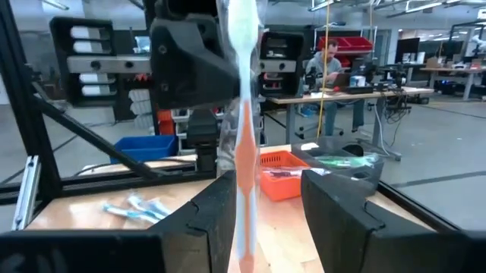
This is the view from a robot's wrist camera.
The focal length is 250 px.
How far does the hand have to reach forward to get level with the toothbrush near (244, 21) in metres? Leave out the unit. 0.034
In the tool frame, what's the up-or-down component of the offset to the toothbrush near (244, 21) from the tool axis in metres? up by 0.067
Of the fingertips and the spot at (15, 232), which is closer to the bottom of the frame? the spot at (15, 232)
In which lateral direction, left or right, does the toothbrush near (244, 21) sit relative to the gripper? left
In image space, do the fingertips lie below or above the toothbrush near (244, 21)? below
